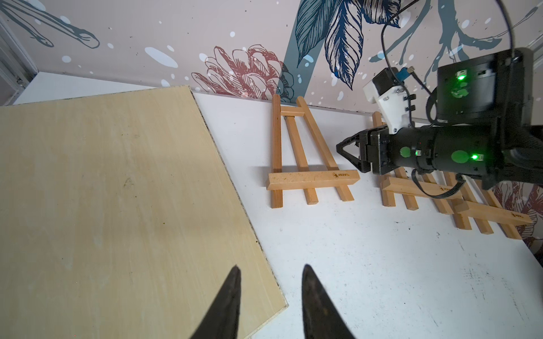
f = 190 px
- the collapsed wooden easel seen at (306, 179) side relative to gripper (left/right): right
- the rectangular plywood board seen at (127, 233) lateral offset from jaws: 0.198 metres to the left
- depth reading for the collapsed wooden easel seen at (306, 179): 0.352 metres
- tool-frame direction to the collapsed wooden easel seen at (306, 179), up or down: down
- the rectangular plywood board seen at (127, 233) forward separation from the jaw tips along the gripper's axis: 0.134 metres
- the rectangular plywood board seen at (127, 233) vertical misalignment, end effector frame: 0.110 metres down
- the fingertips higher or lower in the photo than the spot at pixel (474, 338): higher
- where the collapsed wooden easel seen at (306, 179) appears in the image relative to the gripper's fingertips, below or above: above
